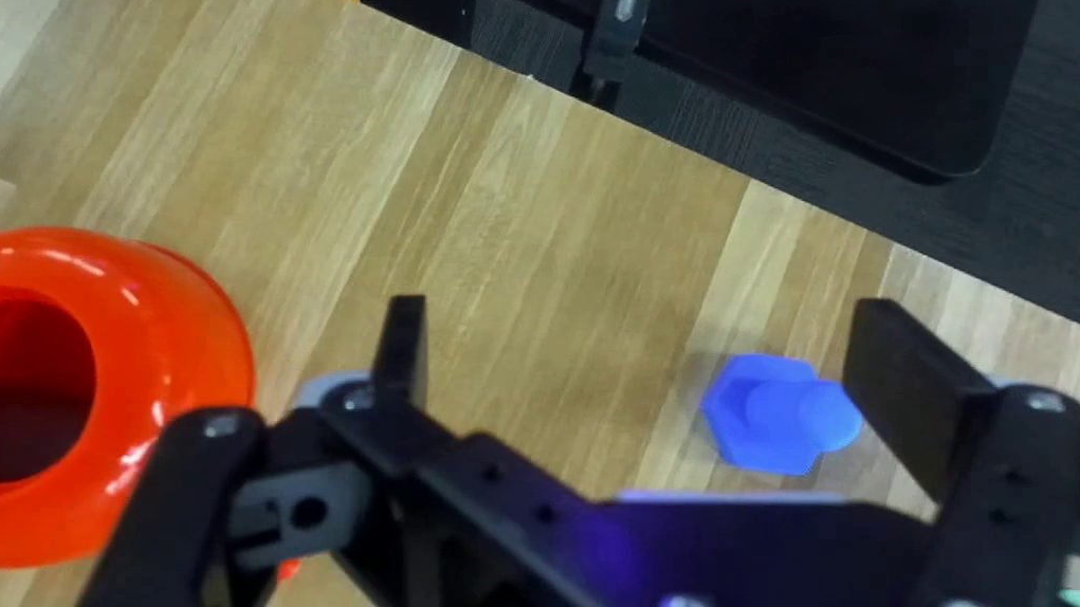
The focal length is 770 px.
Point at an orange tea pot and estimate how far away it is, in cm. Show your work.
Location: (57, 335)
Edge pixels: (34, 228), (40, 564)
Size in the image = √((40 − 34)² + (564 − 228)²) = 336 px
True size ≈ 9.7 cm
Depth = focal length × true size ÷ size in the image = 770 × 9.7 ÷ 336 = 22.2 cm
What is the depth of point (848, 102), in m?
0.34
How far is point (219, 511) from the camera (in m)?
0.09
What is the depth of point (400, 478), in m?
0.09
